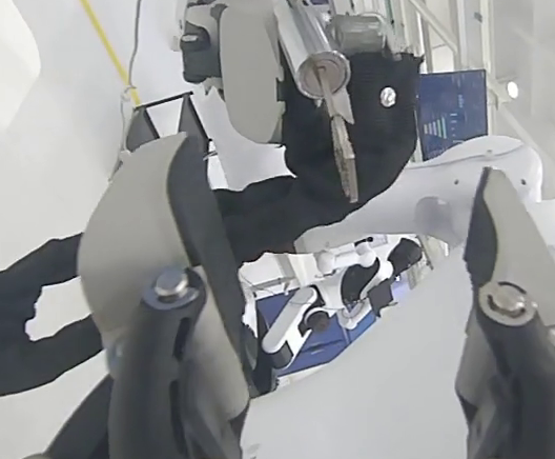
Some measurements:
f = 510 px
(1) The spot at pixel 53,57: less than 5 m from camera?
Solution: yes
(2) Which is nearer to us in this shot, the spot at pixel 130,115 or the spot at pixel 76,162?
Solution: the spot at pixel 76,162
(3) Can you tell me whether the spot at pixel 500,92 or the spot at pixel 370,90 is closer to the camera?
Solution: the spot at pixel 370,90
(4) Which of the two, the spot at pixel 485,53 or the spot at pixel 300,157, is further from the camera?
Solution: the spot at pixel 485,53
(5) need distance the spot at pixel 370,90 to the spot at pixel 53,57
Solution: 2.52 m
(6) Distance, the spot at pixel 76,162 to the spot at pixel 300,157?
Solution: 2.30 m
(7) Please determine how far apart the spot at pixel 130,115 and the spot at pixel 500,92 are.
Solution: 4.43 m
